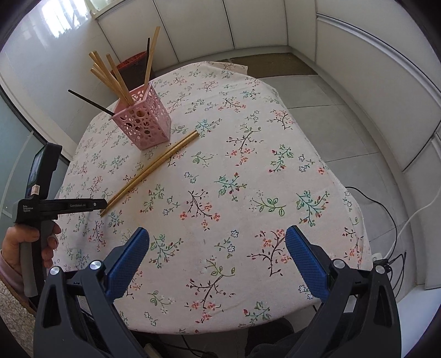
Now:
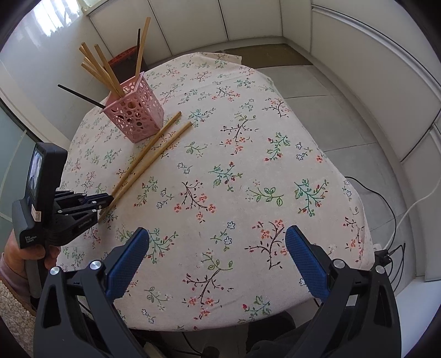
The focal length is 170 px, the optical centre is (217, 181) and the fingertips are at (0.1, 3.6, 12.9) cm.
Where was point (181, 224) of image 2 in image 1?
[186, 231]
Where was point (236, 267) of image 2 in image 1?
[239, 273]
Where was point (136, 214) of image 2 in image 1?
[142, 220]
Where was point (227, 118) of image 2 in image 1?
[233, 130]
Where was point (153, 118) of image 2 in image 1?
[161, 127]
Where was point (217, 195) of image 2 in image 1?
[221, 204]
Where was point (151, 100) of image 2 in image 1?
[159, 109]
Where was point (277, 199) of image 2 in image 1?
[279, 209]
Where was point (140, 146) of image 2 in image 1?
[147, 153]
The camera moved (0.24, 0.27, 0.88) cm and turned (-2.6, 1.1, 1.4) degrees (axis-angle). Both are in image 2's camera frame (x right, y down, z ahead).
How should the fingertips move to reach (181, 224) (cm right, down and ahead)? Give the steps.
In image 1: (186, 231)
Lens distortion: small
With the camera's turn undone = (186, 231) rotated by (2.6, -1.1, -1.4) degrees = (184, 224)
Disparity in x = 184 − 181 = 3 px, too small to triangulate
Estimated depth ≈ 20.6 cm
Right of the camera ≈ -4.5 cm
Down from the camera ≈ 5.4 cm
Offset = (right, down, depth) − fingertips = (-4.5, 5.4, 20.6) − (0.1, 3.6, 12.9) = (-4.6, 1.8, 7.7) cm
Between the fingers? no
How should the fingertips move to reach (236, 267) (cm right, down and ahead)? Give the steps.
In image 1: (239, 273)
Lens distortion: too large to triangulate
Estimated depth ≈ 17.0 cm
Right of the camera ≈ 2.1 cm
Down from the camera ≈ 9.5 cm
Offset = (right, down, depth) − fingertips = (2.1, 9.5, 17.0) − (0.1, 3.6, 12.9) = (2.0, 5.9, 4.1) cm
Between the fingers? no
